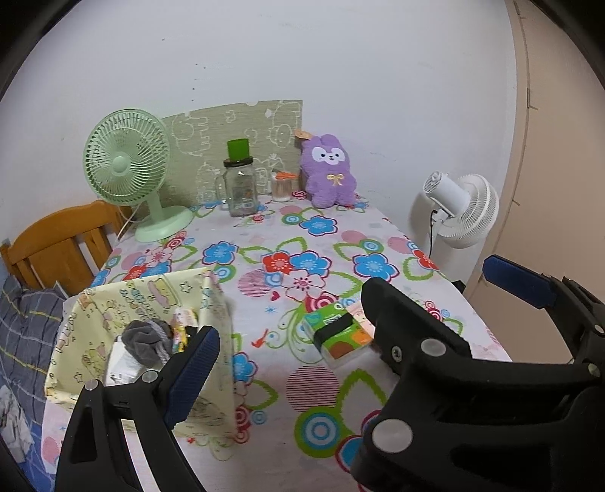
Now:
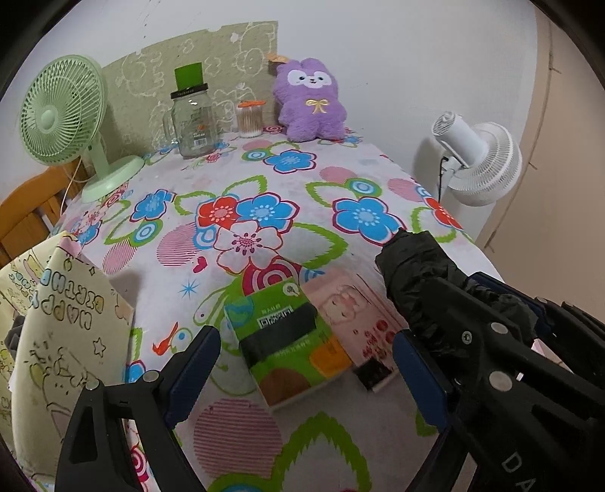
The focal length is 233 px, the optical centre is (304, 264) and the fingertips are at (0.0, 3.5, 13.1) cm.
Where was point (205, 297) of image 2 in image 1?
[283, 314]
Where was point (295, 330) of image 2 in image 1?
[343, 325]
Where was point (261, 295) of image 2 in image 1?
[323, 309]
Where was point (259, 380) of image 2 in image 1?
[328, 348]
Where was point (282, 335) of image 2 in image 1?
[337, 327]
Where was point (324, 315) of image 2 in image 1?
[356, 318]
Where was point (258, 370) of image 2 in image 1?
[326, 343]
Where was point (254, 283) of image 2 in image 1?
[312, 306]
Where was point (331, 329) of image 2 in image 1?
[360, 324]
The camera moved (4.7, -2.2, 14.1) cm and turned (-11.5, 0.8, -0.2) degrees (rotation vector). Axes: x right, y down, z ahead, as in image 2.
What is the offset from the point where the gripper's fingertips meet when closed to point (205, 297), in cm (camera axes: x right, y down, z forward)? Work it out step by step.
In image 1: (283, 314)
Lens distortion: too large to triangulate
Depth by eye ≈ 17.6 cm
Right of the camera ≈ -8.1 cm
Down from the camera ≈ 2.7 cm
Offset = (right, down, depth) − fingertips = (-8.1, 2.7, 17.6) − (0.0, 3.5, 13.1) = (-8.1, -0.8, 4.5) cm
Is that point where the fingertips would close? no
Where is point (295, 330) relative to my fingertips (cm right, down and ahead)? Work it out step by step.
In image 1: (343, 325)
Lens distortion: small
Corrected for the turn = (343, 325) rotated by (11.5, -0.8, 0.2) degrees = (338, 277)
Shift in y = 277 − 330 = -53 px
Pixels from centre = 277 − 264 = 13 px
Depth = (focal length × move down − pixels from centre × move ahead) ÷ shift = (233 × (-2.2) − 13 × 14.1) ÷ (-53) = (-512.6 − 183.3) ÷ (-53) = -695.9 ÷ (-53) = 13.1 cm
Right of the camera = (x − centre x) × depth ÷ focal length = (295 − 304) × 13.1 ÷ 233 = -0.5 cm
Down from the camera = (y − centre y) × depth ÷ focal length = (330 − 264) × 13.1 ÷ 233 = 3.7 cm
Offset = (right, down, depth) − fingertips = (-0.5, 3.7, 13.1) − (0.0, 3.5, 13.1) = (-0.5, 0.2, 0.0) cm
Is that point where the fingertips would close? yes
